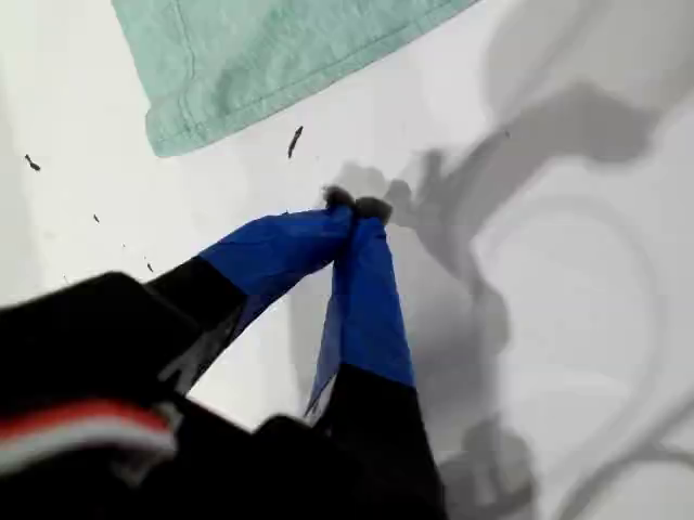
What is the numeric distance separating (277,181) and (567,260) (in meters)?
0.101

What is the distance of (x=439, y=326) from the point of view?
169mm

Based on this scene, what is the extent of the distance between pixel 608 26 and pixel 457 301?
0.271 feet

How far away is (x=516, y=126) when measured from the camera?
0.144m

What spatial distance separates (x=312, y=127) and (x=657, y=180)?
0.102m

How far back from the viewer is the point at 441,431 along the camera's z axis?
0.584ft

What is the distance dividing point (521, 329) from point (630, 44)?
0.079 metres

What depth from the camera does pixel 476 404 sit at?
16.9cm

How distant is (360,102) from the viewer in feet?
0.547

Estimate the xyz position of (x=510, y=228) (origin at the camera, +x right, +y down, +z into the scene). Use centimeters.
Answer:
(4.7, -0.9, 15.1)

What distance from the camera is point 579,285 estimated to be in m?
0.144

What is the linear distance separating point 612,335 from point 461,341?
0.042 m

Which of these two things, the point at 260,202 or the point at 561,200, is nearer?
the point at 561,200

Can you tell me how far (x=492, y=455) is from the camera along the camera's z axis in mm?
171

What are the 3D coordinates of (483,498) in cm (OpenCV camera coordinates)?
(4.6, 7.9, 17.6)

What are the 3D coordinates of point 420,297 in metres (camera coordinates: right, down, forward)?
(0.025, 0.012, 0.171)

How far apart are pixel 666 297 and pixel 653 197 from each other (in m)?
0.025

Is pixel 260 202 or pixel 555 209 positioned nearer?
pixel 555 209

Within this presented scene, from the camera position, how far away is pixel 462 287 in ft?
0.532

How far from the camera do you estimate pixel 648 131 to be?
0.129m

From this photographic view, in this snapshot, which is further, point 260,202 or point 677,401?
point 260,202
